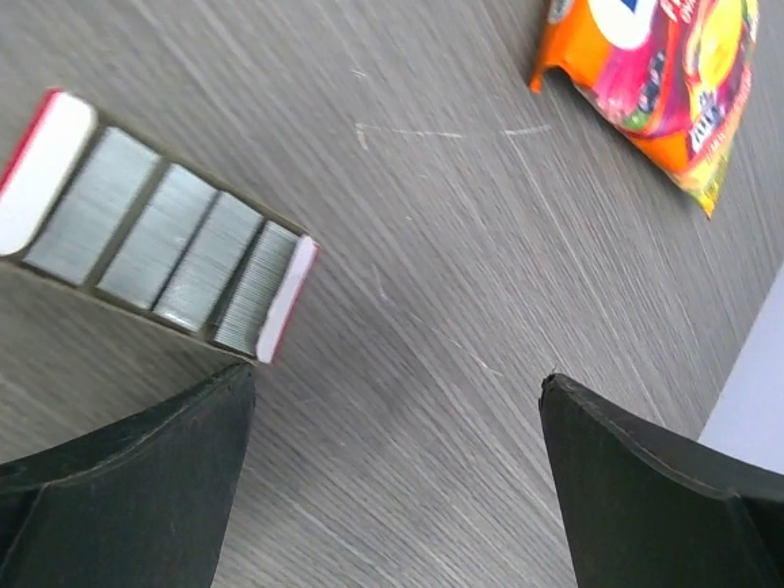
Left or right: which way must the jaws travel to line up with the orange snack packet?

right

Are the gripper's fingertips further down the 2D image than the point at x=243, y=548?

no

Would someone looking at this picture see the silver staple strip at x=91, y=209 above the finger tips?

yes

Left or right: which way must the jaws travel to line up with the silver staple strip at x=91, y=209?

left

